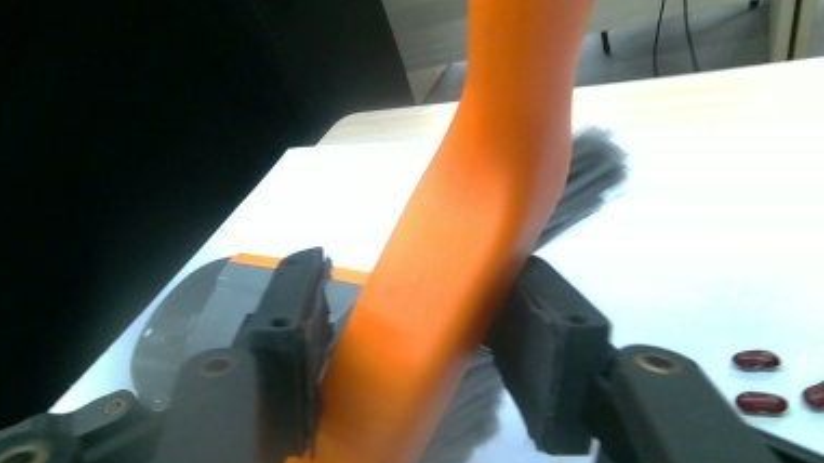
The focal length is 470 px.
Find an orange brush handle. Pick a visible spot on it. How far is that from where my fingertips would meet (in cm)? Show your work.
Where the fingertips would meet: pixel (401, 283), depth ≈ 11.2 cm
Orange brush handle: pixel (487, 191), depth ≈ 7.9 cm
Ahead = object depth - fingertip depth = 7.9 - 11.2 = -3.3 cm
Right of the fingertips ≈ 1.2 cm
Down from the fingertips ≈ -1.7 cm
Total distance = √(ahead² + right² + down²) = √((-3.3)² + 1.2² + (-1.7)²) = 3.9 cm
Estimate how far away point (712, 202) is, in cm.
25.9
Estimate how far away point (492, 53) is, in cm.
6.9
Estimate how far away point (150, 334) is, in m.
0.36
